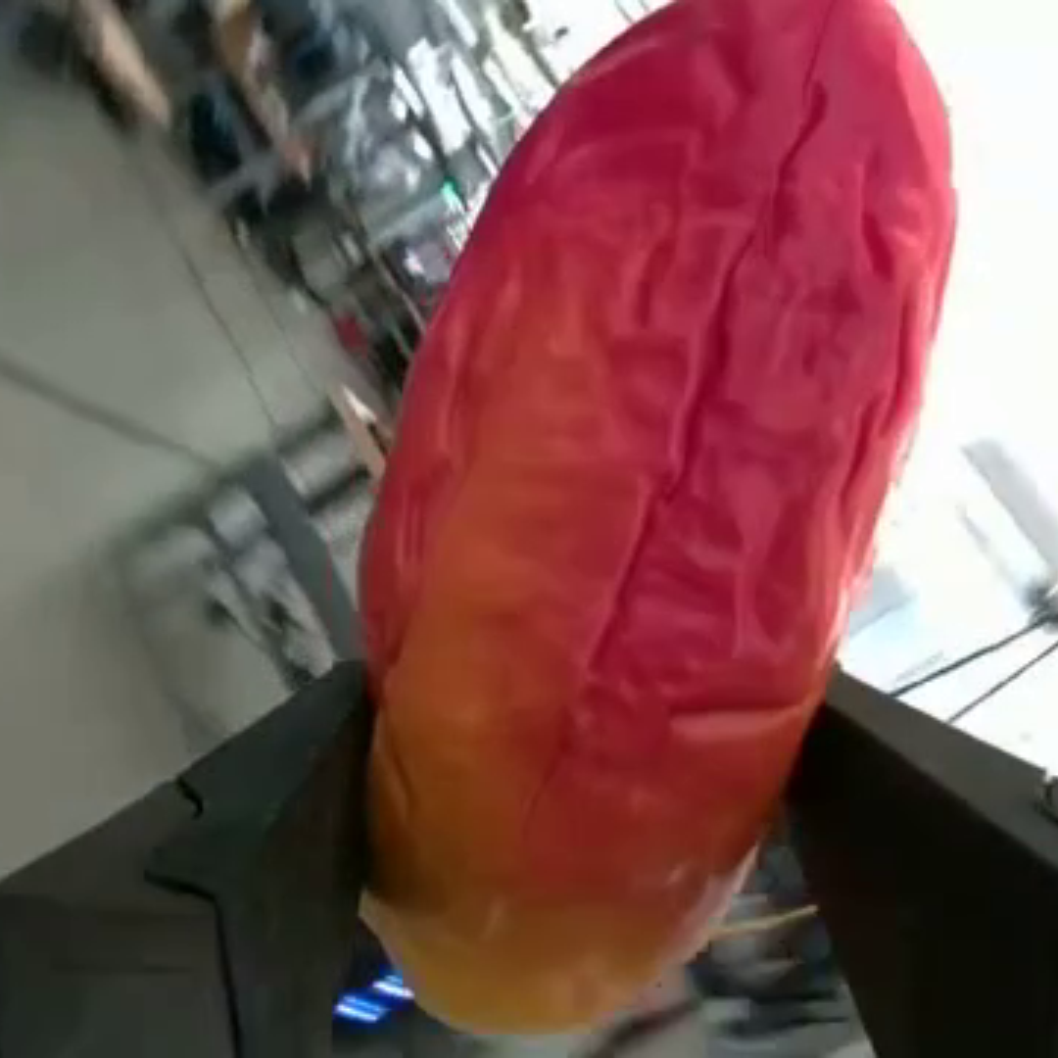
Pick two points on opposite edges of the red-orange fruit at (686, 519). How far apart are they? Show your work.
Real size ≈ 4.6 cm
Opposite edges: (397, 420), (861, 579)
Size in pixels = √((861 − 397)² + (579 − 420)²) = 490 px
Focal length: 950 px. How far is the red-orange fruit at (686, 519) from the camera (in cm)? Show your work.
Distance = focal length × real size / size in pixels = 950 × 4.6 / 490 = 8.9 cm
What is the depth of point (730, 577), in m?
0.085
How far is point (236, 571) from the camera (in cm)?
309.5
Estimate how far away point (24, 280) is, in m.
3.242
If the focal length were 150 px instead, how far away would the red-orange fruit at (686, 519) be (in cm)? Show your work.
Distance = focal length × real size / size in pixels = 150 × 4.6 / 490 = 1.4 cm
